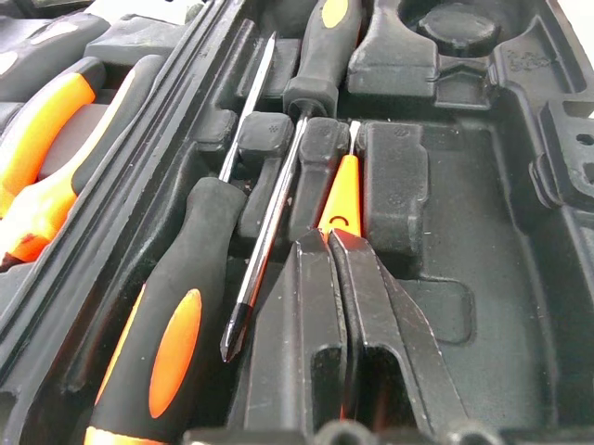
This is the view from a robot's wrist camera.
How much further from the lens than the slim orange screwdriver at (x=342, y=197) is the surface at (x=18, y=29)?
Answer:
7.9 cm
Along the viewing direction, how far away is the surface at (x=39, y=40)?
Answer:
17.4 cm
What is the distance between the camera and the surface at (x=329, y=143)?
Answer:
12.4 cm
Could you tell me how far apart the surface at (x=134, y=164) and the slim orange screwdriver at (x=342, y=197) really are?
Answer:
7.0 cm
Check whether the distance from the camera to the surface at (x=468, y=331) exceeds 20 cm. Reply YES or NO.
Answer:
NO
